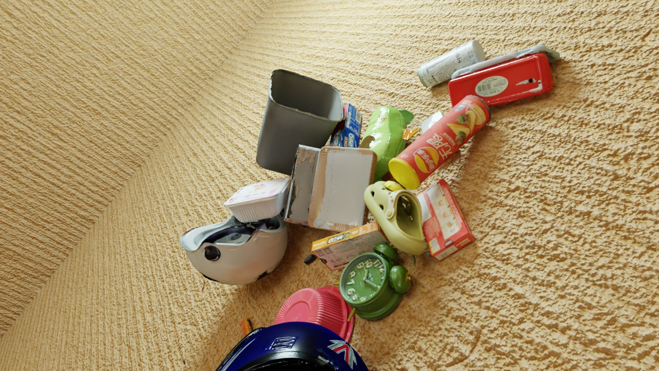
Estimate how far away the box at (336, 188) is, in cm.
103.2
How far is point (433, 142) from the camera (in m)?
0.862
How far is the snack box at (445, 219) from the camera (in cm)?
85.8
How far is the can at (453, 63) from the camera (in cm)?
108.5
